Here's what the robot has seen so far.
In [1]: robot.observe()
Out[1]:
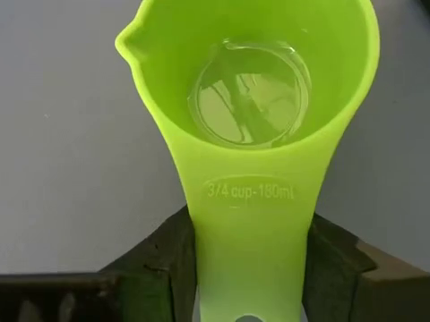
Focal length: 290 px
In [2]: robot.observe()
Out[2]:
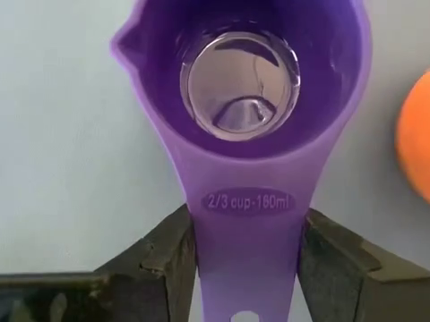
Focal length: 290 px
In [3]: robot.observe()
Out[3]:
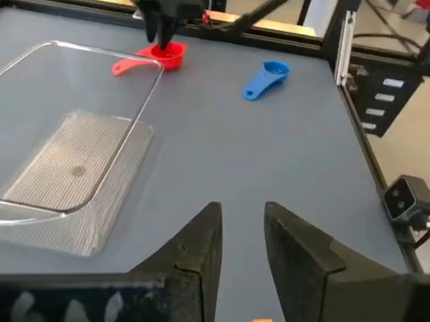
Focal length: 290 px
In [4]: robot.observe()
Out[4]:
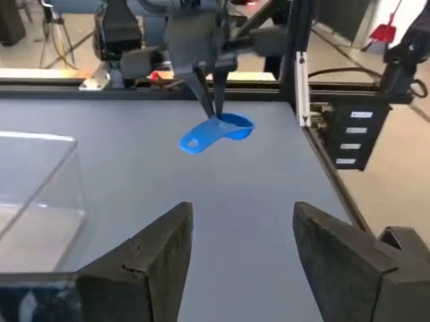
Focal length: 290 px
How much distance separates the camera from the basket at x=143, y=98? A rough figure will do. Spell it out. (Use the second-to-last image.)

Four hundred seventy-four millimetres

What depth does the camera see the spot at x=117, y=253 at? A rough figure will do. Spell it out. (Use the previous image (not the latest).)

Two hundred ninety-one millimetres

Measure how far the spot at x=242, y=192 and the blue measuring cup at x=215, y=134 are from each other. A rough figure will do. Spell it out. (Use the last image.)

Ninety-one millimetres

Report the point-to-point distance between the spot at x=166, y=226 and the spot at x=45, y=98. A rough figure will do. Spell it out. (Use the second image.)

One hundred twelve millimetres

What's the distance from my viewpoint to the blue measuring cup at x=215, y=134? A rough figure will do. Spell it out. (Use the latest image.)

Three hundred sixty-seven millimetres

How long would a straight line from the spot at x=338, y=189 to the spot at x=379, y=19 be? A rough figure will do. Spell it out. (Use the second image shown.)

Ninety-four millimetres

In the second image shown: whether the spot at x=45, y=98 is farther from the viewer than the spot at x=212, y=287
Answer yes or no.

Yes

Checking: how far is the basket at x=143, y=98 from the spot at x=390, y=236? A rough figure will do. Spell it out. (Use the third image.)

Four hundred two millimetres

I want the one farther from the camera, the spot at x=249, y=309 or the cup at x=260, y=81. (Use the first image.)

The cup at x=260, y=81

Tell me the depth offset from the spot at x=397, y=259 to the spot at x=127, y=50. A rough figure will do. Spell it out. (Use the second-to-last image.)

Two hundred forty-seven millimetres

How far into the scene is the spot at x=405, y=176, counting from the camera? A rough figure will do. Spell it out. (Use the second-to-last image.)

Three hundred forty-five millimetres

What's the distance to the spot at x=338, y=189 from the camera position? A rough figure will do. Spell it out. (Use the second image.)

One hundred fifty-five millimetres

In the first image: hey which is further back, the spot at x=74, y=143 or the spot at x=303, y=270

The spot at x=74, y=143

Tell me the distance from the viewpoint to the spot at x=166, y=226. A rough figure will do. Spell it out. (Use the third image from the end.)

Eighty-three millimetres

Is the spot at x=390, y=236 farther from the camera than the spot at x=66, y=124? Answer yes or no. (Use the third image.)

No

